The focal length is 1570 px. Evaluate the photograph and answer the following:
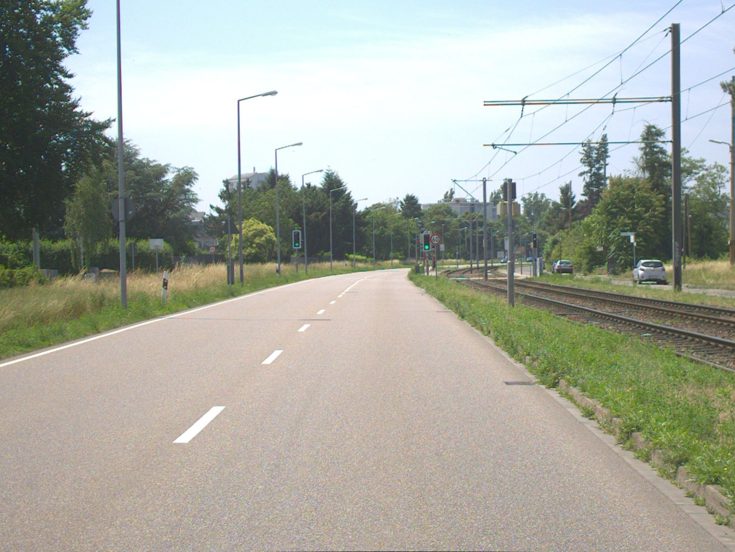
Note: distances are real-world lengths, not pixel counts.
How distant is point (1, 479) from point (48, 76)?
5611cm

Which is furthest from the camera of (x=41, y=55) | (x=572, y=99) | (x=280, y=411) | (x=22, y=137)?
(x=22, y=137)

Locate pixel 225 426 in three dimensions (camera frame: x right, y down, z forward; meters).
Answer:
(-1.20, 1.26, 13.31)

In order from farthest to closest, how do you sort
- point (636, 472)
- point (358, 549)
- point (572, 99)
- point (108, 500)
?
point (572, 99) → point (636, 472) → point (108, 500) → point (358, 549)

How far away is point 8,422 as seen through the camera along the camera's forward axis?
13612 millimetres

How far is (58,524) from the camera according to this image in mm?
8615

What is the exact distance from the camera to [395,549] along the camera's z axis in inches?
315

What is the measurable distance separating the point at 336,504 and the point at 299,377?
9.07 metres

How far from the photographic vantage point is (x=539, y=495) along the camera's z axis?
31.9 feet

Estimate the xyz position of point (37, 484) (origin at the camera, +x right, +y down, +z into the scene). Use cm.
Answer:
(-210, 132, 1009)

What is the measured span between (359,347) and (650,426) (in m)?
12.1

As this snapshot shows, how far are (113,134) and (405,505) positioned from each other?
59.3 metres

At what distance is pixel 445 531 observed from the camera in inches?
334

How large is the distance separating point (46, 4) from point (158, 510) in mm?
59657

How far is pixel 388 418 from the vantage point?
14.2 meters

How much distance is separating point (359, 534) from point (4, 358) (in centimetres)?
1422

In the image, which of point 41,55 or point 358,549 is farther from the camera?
point 41,55

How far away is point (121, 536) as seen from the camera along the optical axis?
821 cm

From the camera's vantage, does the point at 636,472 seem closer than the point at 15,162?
Yes

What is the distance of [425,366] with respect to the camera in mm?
20031

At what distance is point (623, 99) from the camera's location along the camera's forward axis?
6008 cm

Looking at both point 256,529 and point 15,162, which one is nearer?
point 256,529

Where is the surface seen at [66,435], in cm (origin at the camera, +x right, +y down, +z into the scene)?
(-241, 127, 1266)
